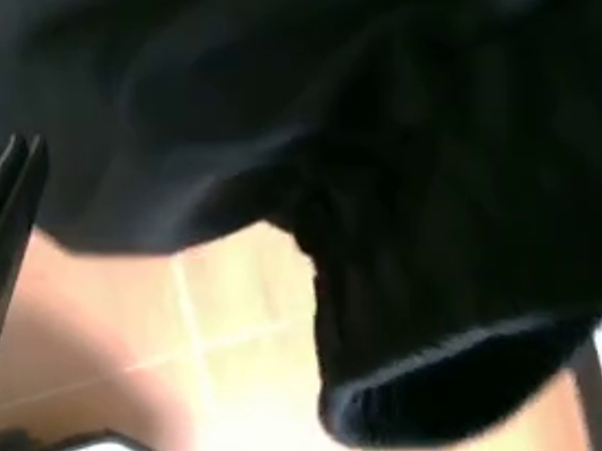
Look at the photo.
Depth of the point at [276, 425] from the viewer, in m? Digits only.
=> 1.317
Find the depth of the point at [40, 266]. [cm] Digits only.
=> 115.5
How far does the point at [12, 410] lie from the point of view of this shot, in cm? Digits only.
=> 111.8
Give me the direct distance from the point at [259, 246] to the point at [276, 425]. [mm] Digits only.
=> 326
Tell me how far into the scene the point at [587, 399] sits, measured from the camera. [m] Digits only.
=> 1.638
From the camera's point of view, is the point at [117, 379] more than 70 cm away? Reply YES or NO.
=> YES
